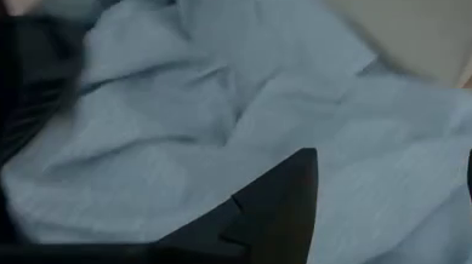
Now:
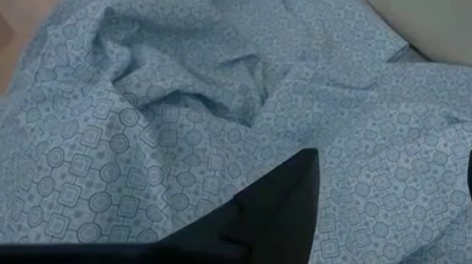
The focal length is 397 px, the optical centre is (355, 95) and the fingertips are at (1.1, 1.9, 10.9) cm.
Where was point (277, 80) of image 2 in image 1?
[251, 92]
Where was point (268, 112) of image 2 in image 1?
[243, 124]
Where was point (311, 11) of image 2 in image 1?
[285, 24]
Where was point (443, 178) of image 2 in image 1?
[407, 190]
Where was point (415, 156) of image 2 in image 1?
[382, 170]
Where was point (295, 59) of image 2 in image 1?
[270, 70]
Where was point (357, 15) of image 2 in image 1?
[330, 28]
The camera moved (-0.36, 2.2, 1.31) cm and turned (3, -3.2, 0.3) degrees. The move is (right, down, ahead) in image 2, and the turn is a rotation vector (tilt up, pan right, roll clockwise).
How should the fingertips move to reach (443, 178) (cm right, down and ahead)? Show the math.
In image 1: (407, 190)
Lens distortion: small
Corrected for the turn = (407, 190) rotated by (-3, 3.2, -0.3) degrees = (431, 213)
Disparity in y = 213 − 178 = 35 px
Pixels from centre = 213 − 95 = 118 px
Depth = (focal length × move down − pixels from centre × move ahead) / disparity = (397 × 2.2 − 118 × 1.31) / 35 = (873.4 − 154.58) / 35 = 718.82 / 35 = 20.5 cm
Right of the camera = (x − centre x) × depth / focal length = (443 − 355) × 20.5 / 397 = 4.5 cm
Down from the camera = (y − centre y) × depth / focal length = (178 − 95) × 20.5 / 397 = 4.3 cm
Offset = (right, down, depth) − fingertips = (4.5, 4.3, 20.5) − (1.1, 1.9, 10.9) = (3.4, 2.4, 9.6) cm
Between the fingers? no
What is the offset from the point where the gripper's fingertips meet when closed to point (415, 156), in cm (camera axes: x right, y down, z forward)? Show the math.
In image 1: (382, 170)
Lens distortion: small
Corrected for the turn = (382, 170) rotated by (-3, 3.2, -0.3) degrees = (405, 192)
Disparity in y = 192 − 156 = 36 px
Pixels from centre = 192 − 95 = 97 px
Depth = (focal length × move down − pixels from centre × move ahead) / disparity = (397 × 2.2 − 97 × 1.31) / 36 = (873.4 − 127.07) / 36 = 746.33 / 36 = 20.7 cm
Right of the camera = (x − centre x) × depth / focal length = (415 − 355) × 20.7 / 397 = 3.1 cm
Down from the camera = (y − centre y) × depth / focal length = (156 − 95) × 20.7 / 397 = 3.2 cm
Offset = (right, down, depth) − fingertips = (3.1, 3.2, 20.7) − (1.1, 1.9, 10.9) = (2.0, 1.3, 9.8) cm
Between the fingers? no
